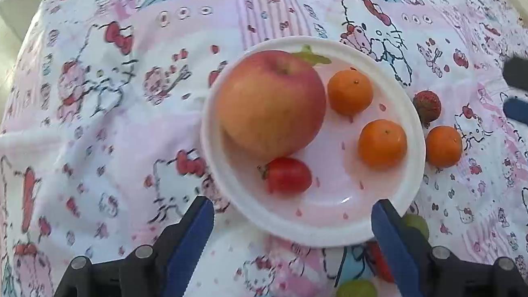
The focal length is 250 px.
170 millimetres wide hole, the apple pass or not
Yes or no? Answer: yes
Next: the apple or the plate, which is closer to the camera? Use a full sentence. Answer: Between the apple and the plate, the one closer to the camera is the apple.
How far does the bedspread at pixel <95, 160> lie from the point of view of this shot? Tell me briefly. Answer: The depth of the bedspread is 155 millimetres.
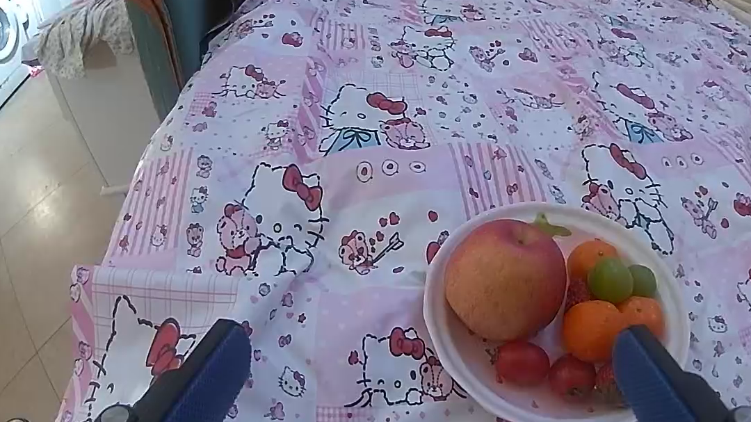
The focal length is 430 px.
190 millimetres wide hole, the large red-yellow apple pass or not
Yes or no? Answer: yes
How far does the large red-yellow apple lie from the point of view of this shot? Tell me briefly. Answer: The depth of the large red-yellow apple is 246 millimetres.
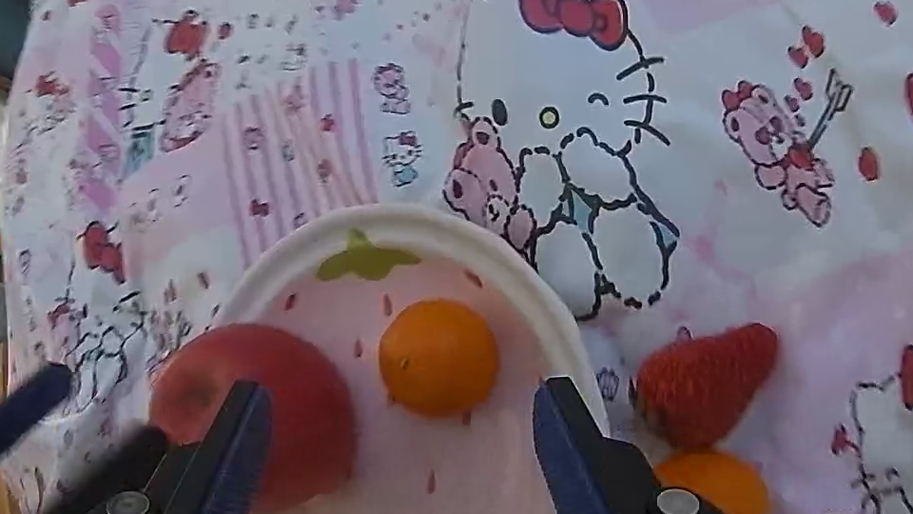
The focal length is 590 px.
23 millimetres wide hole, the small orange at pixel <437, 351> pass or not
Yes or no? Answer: no
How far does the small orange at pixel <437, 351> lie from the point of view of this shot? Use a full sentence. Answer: The depth of the small orange at pixel <437, 351> is 197 millimetres.
